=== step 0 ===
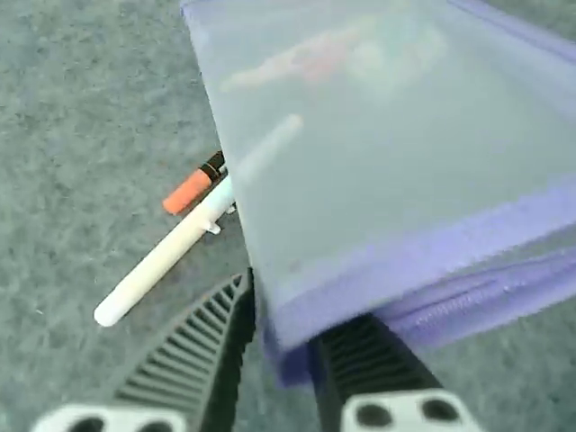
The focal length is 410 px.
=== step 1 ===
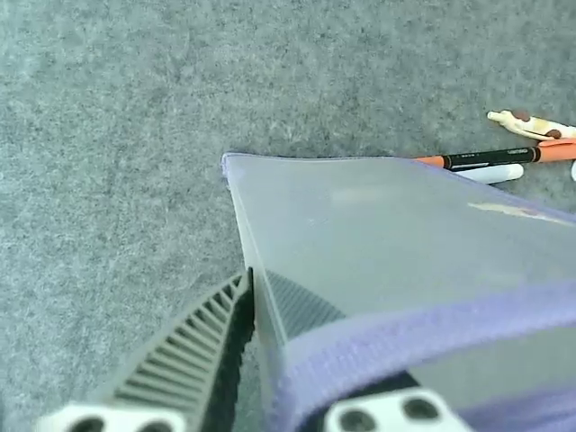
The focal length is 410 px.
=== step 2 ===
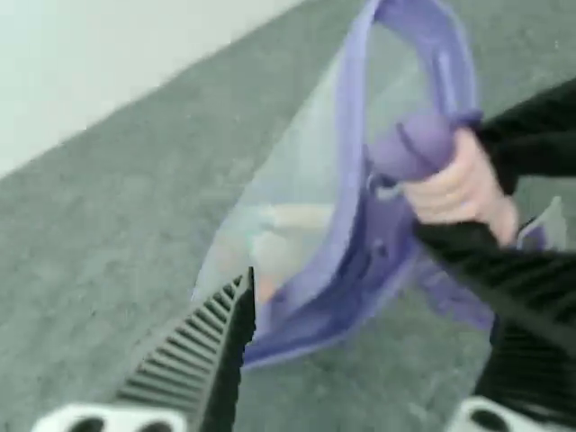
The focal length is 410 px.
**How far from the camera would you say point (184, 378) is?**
Approximately 8.3 centimetres

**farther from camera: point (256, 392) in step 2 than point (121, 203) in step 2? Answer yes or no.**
No

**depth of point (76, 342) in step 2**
Approximately 25.9 centimetres

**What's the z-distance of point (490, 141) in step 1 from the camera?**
Approximately 26.5 centimetres

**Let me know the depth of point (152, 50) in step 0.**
Approximately 20.5 centimetres

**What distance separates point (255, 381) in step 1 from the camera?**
Approximately 22.8 centimetres

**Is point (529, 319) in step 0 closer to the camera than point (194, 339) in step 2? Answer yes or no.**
No

